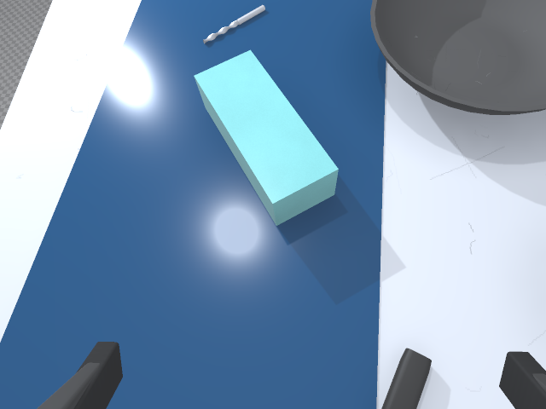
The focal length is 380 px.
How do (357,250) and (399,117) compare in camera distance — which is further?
(399,117)

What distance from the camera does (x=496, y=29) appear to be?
0.28 m

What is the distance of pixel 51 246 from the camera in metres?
0.24

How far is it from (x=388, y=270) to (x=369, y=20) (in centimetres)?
20.2

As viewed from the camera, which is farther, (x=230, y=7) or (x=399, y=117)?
(x=230, y=7)

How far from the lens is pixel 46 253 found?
0.785ft

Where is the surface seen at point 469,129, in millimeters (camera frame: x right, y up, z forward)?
(131, 50, 256)

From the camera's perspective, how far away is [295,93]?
279mm

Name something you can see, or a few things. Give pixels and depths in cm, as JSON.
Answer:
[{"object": "plug", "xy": [408, 381], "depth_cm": 18.7}, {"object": "block", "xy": [267, 137], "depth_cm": 22.5}, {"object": "bowl", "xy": [467, 51], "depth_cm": 27.8}]

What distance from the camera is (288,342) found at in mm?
207

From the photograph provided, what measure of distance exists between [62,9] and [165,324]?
0.30m

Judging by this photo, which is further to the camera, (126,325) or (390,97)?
(390,97)

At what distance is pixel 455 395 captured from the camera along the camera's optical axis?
0.19 m

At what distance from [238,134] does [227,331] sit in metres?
0.11

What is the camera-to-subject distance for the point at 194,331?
213 millimetres

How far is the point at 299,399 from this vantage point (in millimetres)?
195

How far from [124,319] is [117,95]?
168 millimetres

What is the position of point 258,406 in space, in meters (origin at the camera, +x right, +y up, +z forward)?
(-0.008, -0.102, 0.195)
